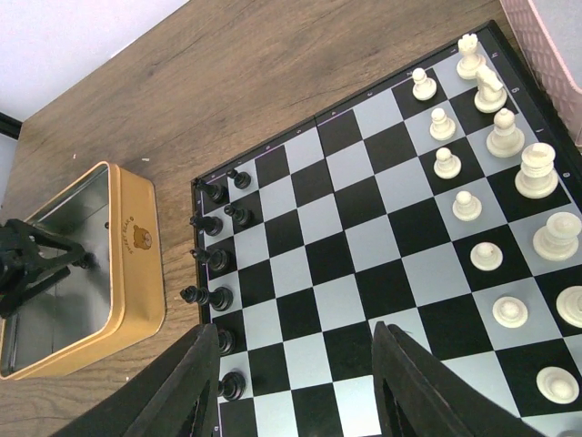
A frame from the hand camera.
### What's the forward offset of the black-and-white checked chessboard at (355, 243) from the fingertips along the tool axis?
143 millimeters.

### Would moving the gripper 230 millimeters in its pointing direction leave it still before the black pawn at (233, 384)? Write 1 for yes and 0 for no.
0

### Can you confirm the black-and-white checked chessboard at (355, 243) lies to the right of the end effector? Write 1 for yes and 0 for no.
1

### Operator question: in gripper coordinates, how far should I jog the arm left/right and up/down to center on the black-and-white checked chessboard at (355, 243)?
Right by 42 millimeters and down by 48 millimeters.

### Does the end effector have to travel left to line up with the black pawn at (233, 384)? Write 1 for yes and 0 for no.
1

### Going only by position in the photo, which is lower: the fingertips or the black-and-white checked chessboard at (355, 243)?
The fingertips.

